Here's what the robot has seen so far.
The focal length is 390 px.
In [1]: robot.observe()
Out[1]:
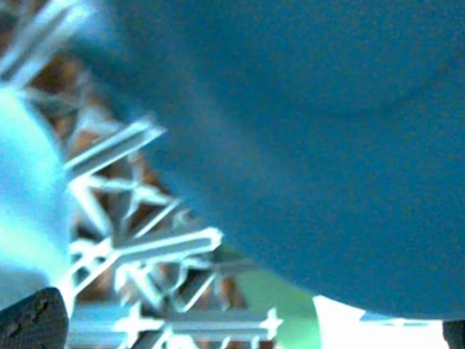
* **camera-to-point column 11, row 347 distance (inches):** 3.0
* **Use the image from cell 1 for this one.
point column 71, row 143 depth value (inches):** 8.3
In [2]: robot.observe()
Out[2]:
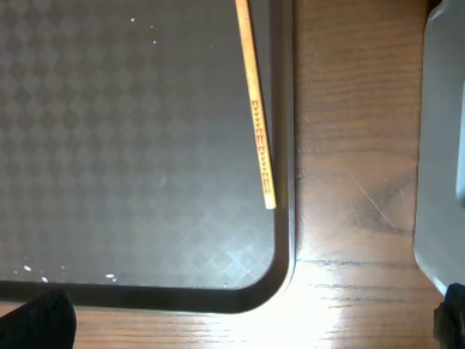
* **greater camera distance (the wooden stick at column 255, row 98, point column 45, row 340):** wooden stick at column 255, row 98
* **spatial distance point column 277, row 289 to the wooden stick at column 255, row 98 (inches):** 5.3
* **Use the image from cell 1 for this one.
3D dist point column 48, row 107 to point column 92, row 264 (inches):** 3.4
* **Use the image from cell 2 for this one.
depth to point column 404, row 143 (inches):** 9.6
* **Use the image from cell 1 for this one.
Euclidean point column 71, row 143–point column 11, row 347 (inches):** 5.9
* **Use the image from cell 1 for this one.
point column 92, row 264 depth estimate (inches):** 8.2
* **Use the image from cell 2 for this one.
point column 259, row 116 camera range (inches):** 10.0
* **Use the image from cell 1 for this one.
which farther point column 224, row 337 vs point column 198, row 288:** point column 198, row 288
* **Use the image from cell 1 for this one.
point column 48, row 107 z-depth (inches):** 8.2
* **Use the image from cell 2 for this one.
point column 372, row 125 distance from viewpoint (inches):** 9.7
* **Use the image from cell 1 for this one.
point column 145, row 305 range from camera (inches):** 9.1
